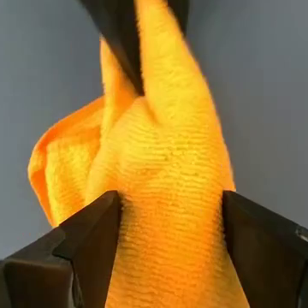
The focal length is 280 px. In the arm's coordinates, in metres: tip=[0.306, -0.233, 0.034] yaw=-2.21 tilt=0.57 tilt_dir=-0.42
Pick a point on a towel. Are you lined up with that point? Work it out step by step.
Towel: at (157, 179)
Going straight down, the gripper lands at: (168, 204)
Error right in the picture ≈ -0.004 m
Error up in the picture ≈ 0.010 m
Picture right, in the arm's axes = (cos(yaw), sin(yaw)) = (cos(-2.21), sin(-2.21)) = (-0.597, -0.803)
Picture up, in the arm's axes = (-sin(yaw), cos(yaw)) = (0.803, -0.597)
Move = error right × picture right + error up × picture up = -0.004 × (-0.597, -0.803) + 0.010 × (0.803, -0.597) = (0.010, -0.003) m
Target = tip + move = (0.306, -0.233) + (0.010, -0.003) = (0.316, -0.236) m
Length of the move = √(0.010² + (-0.003)²) = 0.010 m
Lined up (within 0.02 m)? 0.010 < 0.02, so yes
